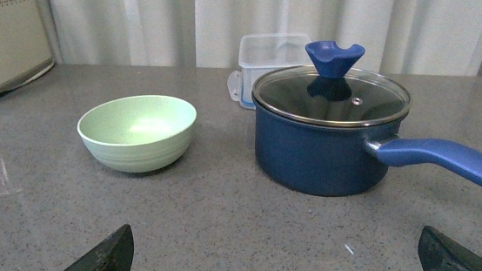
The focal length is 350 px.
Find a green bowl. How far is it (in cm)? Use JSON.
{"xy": [137, 134], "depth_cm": 45.2}
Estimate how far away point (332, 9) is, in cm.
69.0
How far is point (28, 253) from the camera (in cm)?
29.6
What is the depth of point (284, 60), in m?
0.722
